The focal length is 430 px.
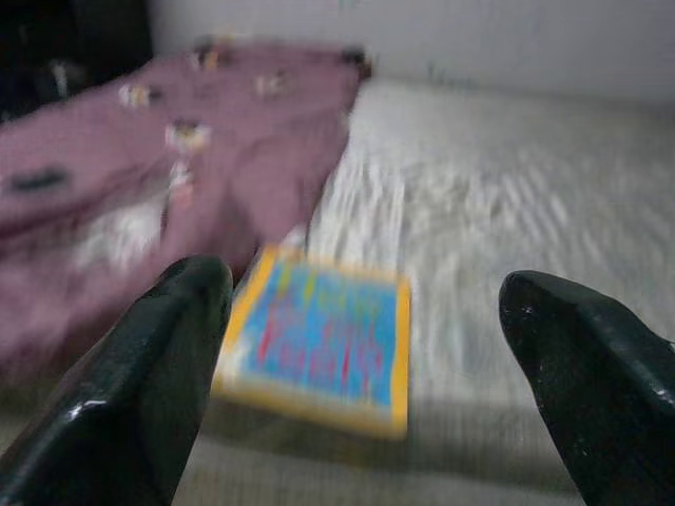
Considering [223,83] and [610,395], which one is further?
[223,83]

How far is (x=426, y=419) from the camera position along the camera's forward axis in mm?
337

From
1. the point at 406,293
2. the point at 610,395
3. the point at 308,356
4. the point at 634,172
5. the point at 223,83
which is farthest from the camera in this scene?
the point at 223,83

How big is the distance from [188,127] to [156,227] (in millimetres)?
467

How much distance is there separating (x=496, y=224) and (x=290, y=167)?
313 millimetres

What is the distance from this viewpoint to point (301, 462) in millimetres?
344

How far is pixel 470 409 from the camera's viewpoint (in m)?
0.343

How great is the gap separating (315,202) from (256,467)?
14.16 inches

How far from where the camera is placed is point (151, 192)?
0.459 metres

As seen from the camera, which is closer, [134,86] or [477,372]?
[477,372]

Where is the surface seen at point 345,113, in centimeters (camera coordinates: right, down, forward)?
(1.4, -32.2, 98.6)

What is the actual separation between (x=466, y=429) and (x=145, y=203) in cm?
37.3

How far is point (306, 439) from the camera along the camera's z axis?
333 mm

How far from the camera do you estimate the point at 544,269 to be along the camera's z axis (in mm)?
522

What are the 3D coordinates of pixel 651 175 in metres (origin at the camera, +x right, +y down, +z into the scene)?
(0.620, -0.156, 0.849)

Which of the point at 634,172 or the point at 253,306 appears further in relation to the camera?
the point at 634,172

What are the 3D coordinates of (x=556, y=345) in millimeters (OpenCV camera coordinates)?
(40, 17, 78)

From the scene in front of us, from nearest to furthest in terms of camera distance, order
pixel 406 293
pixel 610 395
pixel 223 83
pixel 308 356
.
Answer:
pixel 610 395 < pixel 308 356 < pixel 406 293 < pixel 223 83

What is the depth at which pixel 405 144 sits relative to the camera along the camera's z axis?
87.3cm

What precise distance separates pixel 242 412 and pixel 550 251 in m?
0.438

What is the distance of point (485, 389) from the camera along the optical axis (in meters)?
0.359

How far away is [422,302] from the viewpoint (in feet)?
1.476

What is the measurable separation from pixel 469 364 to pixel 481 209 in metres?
0.334
